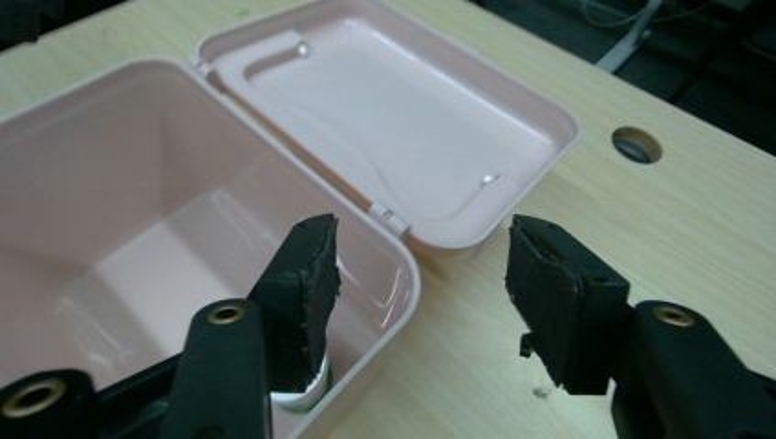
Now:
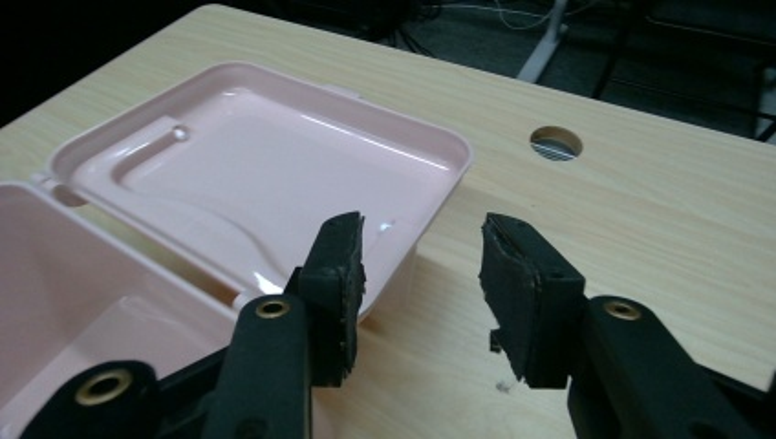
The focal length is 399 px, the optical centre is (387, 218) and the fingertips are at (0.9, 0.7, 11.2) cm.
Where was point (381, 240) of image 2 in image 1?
[484, 190]
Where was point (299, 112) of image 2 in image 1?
[414, 55]
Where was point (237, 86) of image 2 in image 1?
[358, 17]
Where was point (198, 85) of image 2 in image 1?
[326, 7]
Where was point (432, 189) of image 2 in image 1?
[535, 157]
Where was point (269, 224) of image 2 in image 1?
[384, 154]
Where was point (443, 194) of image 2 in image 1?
[547, 163]
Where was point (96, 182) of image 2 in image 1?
[230, 75]
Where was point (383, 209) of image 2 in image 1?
[486, 164]
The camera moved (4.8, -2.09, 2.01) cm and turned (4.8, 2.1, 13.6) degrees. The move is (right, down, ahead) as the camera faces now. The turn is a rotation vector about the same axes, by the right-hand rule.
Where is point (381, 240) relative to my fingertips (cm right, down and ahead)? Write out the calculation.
Same point in image 1: (484, 190)
Lens distortion: small
With the camera's turn undone = (484, 190) rotated by (-4.8, -2.1, -13.6) degrees = (463, 203)
Parallax in x = 463 - 381 = 82 px
Pixels from centre = 463 - 387 = 76 px
Depth = (focal length * move right - pixels from centre * move ahead) / parallax = (399 * 4.8 - 76 * 2.01) / 82 = (1915.2 - 152.76) / 82 = 1762.44 / 82 = 21.5 cm
Right of the camera = (x - centre x) * depth / focal length = (381 - 387) * 21.5 / 399 = -0.3 cm
Down from the camera = (y - centre y) * depth / focal length = (240 - 218) * 21.5 / 399 = 1.2 cm
From the fingertips = (right, down, depth) - fingertips = (-0.3, 1.2, 21.5) - (0.9, 0.7, 11.2) = (-1.2, 0.5, 10.3) cm
Between the fingers? no
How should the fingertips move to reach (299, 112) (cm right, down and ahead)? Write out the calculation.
Same point in image 1: (414, 55)
Lens distortion: small
With the camera's turn undone = (414, 55) rotated by (-4.8, -2.1, -13.6) degrees = (365, 93)
Parallax in x = 365 - 299 = 66 px
Pixels from centre = 365 - 387 = -22 px
Depth = (focal length * move right - pixels from centre * move ahead) / parallax = (399 * 4.8 - (-22) * 2.01) / 66 = (1915.2 - (-44.22)) / 66 = 1959.42 / 66 = 29.7 cm
Right of the camera = (x - centre x) * depth / focal length = (299 - 387) * 29.7 / 399 = -6.6 cm
Down from the camera = (y - centre y) * depth / focal length = (112 - 218) * 29.7 / 399 = -7.9 cm
From the fingertips = (right, down, depth) - fingertips = (-6.6, -7.9, 29.7) - (0.9, 0.7, 11.2) = (-7.5, -8.6, 18.5) cm
Between the fingers? no
